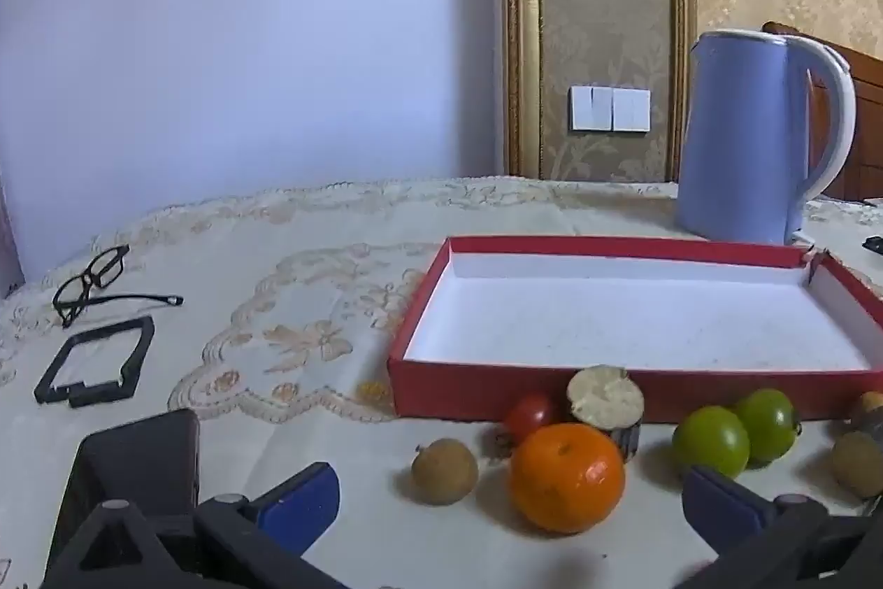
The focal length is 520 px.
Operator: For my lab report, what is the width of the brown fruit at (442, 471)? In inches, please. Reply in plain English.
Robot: Side to side, the width of the brown fruit at (442, 471) is about 1.1 inches.
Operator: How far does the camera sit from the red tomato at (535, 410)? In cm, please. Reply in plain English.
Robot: The red tomato at (535, 410) sits 23.1 centimetres from the camera.
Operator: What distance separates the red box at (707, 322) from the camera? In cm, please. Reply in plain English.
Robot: The red box at (707, 322) has a depth from the camera of 34.9 centimetres.
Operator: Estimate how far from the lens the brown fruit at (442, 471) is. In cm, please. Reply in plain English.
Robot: The distance from the camera to the brown fruit at (442, 471) is 20.1 centimetres.
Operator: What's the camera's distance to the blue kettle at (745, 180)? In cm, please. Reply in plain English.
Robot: The range from the camera to the blue kettle at (745, 180) is 48.0 centimetres.
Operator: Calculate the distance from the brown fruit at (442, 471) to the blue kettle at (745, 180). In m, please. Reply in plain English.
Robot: The 3D distance between the brown fruit at (442, 471) and the blue kettle at (745, 180) comes to 0.443 metres.
